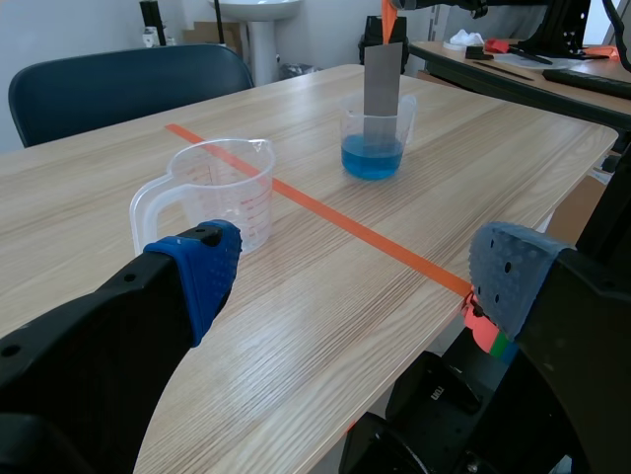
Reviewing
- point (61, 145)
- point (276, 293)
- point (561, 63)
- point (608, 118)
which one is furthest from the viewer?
point (561, 63)

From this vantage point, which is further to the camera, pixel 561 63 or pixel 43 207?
pixel 561 63

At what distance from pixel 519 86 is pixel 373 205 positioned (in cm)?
63.6

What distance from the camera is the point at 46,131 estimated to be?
2.083 feet

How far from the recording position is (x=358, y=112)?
0.50 metres

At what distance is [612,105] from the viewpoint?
737 millimetres

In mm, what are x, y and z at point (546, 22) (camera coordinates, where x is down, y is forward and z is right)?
(-613, 1060, 629)

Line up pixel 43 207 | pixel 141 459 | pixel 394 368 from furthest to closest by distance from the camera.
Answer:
pixel 43 207 > pixel 394 368 > pixel 141 459

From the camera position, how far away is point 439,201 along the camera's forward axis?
46.0 cm

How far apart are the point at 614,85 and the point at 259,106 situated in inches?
28.69

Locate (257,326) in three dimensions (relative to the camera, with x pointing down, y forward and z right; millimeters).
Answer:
(65, 306, -48)

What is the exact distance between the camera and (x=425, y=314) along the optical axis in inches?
12.55

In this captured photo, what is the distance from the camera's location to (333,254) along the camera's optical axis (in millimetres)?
380

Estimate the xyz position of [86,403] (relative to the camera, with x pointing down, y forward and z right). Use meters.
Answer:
(0.029, 0.069, -0.042)

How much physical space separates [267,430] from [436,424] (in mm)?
324

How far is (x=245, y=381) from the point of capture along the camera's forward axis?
0.27 metres

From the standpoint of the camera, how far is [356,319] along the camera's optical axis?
0.31m

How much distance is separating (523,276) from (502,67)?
104.8 centimetres

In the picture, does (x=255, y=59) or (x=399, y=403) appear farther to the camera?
(x=255, y=59)

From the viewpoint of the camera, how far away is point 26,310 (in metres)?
0.32

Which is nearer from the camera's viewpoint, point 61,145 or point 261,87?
point 61,145

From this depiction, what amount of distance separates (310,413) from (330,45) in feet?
10.28

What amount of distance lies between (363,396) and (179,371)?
0.422ft
